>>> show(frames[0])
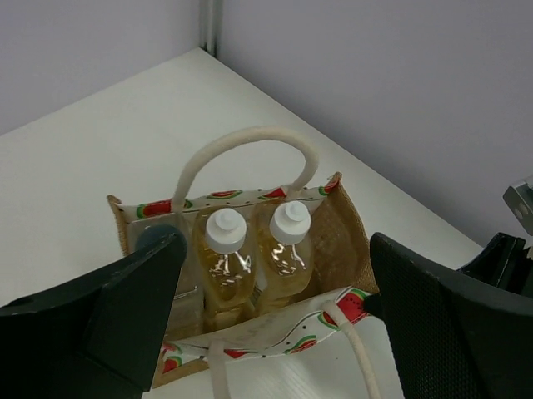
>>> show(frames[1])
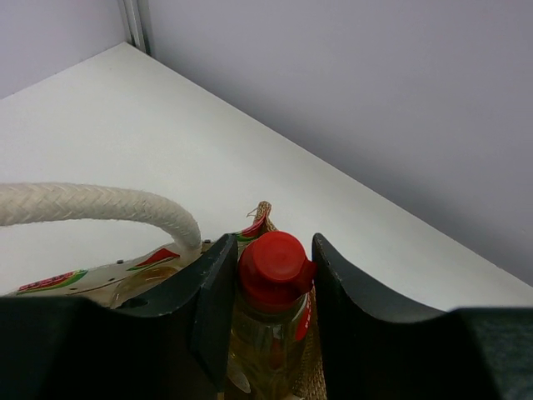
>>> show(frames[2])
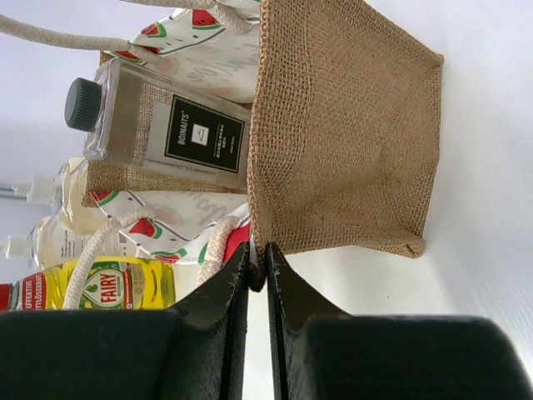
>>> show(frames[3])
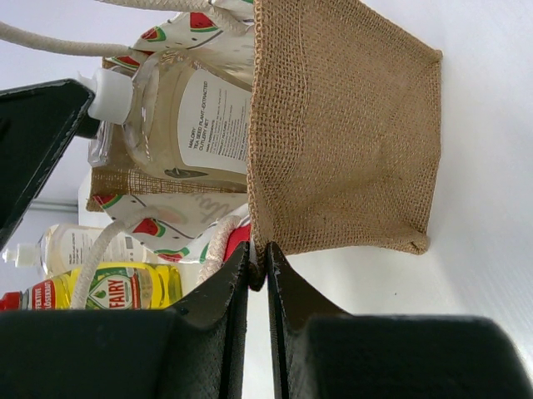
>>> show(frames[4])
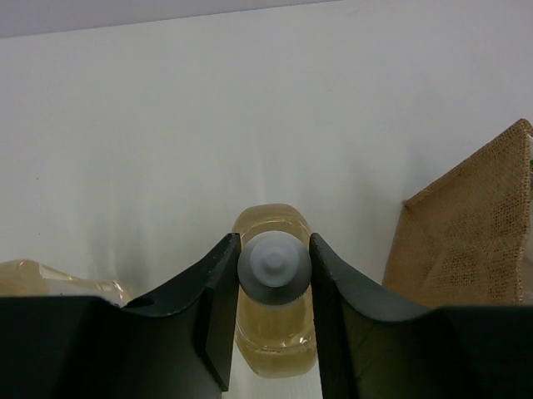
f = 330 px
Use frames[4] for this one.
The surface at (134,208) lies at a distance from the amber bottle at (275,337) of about 23 centimetres.
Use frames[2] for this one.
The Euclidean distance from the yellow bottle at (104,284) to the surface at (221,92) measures 28 centimetres.
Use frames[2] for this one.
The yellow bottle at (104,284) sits 40 centimetres from the camera.
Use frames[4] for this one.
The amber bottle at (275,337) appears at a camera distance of 15 centimetres.
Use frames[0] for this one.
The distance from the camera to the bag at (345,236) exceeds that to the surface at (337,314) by 6 centimetres.
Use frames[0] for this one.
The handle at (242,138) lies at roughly 19 centimetres from the camera.
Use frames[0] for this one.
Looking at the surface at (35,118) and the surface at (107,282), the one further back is the surface at (35,118).
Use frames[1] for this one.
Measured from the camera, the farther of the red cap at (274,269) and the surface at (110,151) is the surface at (110,151).
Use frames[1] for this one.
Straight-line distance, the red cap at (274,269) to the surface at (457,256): 35 centimetres.
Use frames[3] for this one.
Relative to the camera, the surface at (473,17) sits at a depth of 21 centimetres.
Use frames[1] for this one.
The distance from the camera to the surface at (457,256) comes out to 38 centimetres.
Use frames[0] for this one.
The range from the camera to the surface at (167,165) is 48 centimetres.
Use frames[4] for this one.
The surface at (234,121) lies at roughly 37 centimetres from the camera.
